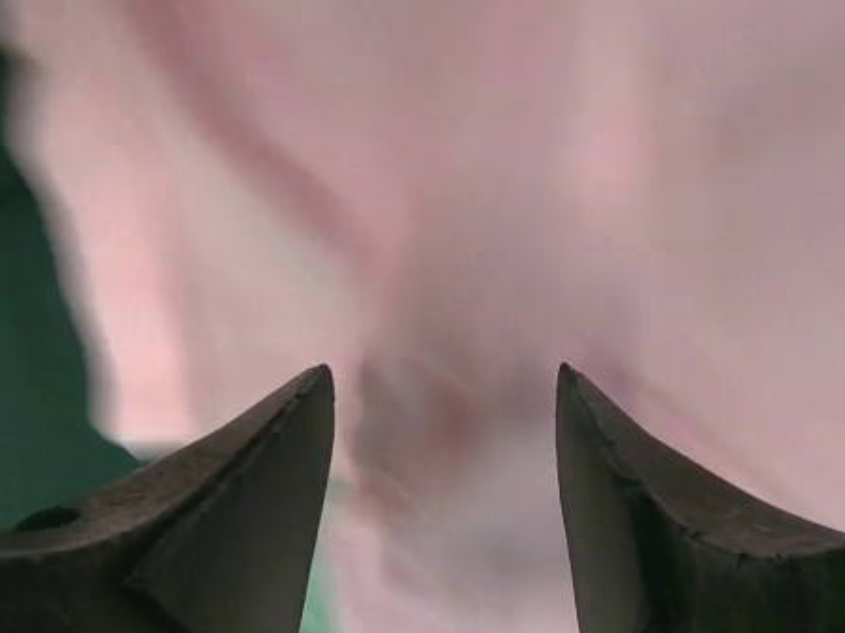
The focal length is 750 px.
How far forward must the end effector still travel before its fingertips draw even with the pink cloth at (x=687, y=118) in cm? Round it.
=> 4 cm.
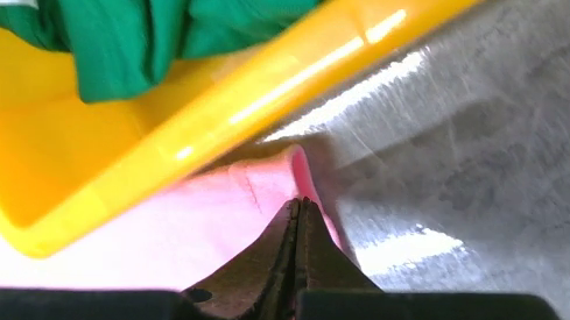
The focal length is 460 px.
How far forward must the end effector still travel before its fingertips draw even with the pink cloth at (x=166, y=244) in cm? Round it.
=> 2 cm.
